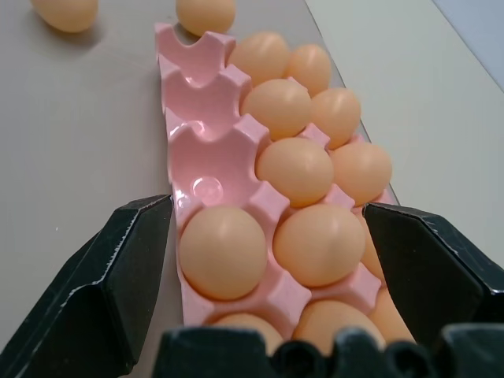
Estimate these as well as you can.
### width of the freshly seated egg near 223,250?
3.7cm

### how far away is the freshly seated egg near 223,250 from the camera in this shot
12.2cm

